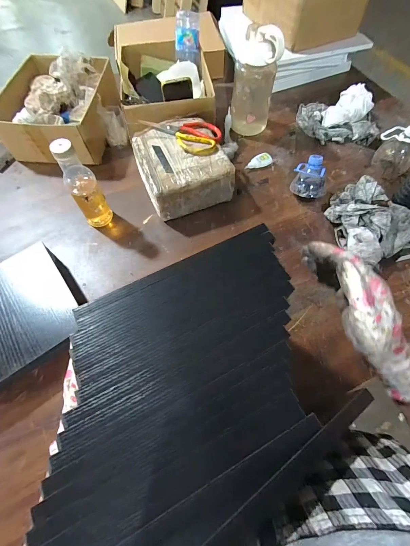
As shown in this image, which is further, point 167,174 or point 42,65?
point 42,65

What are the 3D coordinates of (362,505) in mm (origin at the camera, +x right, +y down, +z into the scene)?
(113, 166, 187)

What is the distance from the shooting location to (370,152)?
75.0 cm

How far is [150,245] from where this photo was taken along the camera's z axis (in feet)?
2.045

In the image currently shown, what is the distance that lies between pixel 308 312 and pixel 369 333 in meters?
0.301

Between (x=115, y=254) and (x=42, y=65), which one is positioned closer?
(x=115, y=254)

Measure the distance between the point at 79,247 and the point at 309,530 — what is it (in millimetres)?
613

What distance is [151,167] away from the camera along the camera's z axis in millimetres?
594

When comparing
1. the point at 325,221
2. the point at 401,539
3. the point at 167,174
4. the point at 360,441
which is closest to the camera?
the point at 401,539

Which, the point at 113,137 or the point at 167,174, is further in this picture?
the point at 113,137

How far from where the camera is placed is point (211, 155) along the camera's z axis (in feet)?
2.008

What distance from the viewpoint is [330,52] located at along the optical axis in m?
0.784

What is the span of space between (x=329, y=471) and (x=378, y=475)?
0.120 feet

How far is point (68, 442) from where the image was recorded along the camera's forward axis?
21.1 centimetres

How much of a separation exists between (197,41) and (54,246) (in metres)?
0.705

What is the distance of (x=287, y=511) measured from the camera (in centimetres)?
19.6

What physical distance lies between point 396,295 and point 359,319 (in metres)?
0.416

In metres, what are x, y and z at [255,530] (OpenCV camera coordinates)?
(0.036, 0.186, 0.188)

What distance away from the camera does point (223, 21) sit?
0.921 m

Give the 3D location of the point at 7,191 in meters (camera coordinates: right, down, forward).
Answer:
(-0.518, -0.215, 0.687)

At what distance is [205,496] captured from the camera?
19.7 cm

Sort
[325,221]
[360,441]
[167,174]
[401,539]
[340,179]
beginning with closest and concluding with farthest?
[401,539] → [360,441] → [167,174] → [325,221] → [340,179]

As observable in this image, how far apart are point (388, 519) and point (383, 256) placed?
50.9 cm
